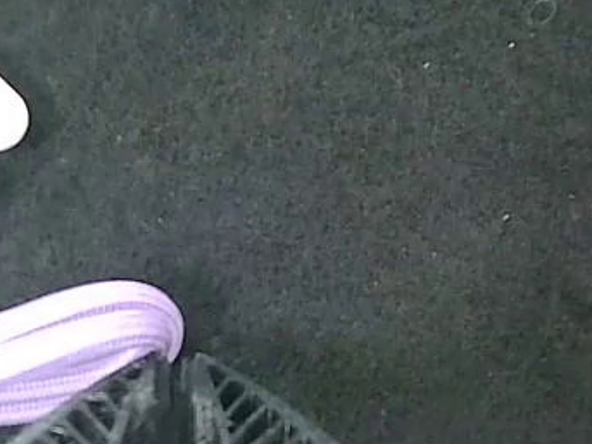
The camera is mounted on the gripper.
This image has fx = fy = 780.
The z-distance from the camera to the spot at [396, 33] is 155 millimetres.
Measured from the camera, the spot at [535, 244] sits behind the spot at [87, 310] by 28 millimetres.
The distance from the camera to the spot at [88, 175] is 143 millimetres.
The spot at [175, 339] appears at a camera distance of 138 millimetres.
The estimated depth of the spot at [516, 265] from the camera is 152 millimetres.
The spot at [254, 54] sits 150 millimetres from the camera.
